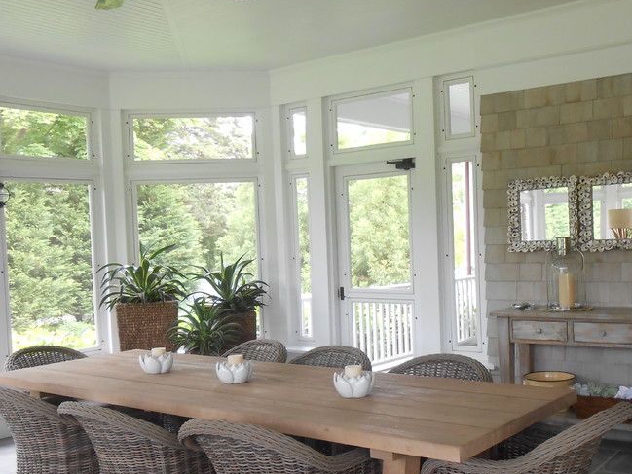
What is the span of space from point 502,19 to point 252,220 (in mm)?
2700

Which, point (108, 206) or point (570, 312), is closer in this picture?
point (570, 312)

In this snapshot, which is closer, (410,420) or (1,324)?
(410,420)

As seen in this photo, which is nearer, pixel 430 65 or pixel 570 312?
pixel 570 312

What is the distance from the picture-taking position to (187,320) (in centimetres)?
625

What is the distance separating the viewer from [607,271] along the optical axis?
479 cm

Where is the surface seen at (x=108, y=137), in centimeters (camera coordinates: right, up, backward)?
(-175, 84, -645)

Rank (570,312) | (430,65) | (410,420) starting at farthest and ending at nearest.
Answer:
(430,65) → (570,312) → (410,420)

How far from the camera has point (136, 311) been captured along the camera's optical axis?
229 inches

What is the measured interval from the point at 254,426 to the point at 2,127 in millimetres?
4320

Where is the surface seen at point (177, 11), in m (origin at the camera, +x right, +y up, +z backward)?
(-0.87, 1.43, -4.84)

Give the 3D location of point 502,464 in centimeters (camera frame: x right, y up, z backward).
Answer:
(60, -73, -236)

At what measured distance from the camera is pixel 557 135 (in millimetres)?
4980

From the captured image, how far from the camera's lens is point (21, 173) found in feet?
19.3

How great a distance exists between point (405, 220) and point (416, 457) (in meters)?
3.56

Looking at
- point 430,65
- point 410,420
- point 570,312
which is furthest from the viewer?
point 430,65

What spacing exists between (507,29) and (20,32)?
332 centimetres

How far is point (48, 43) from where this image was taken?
5.51 meters

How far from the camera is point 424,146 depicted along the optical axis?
5.67 m

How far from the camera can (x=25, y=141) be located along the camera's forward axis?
19.6 ft

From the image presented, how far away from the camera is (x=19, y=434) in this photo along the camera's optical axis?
11.1 feet

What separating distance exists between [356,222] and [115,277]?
207 centimetres

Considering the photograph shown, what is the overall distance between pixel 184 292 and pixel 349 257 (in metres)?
1.39
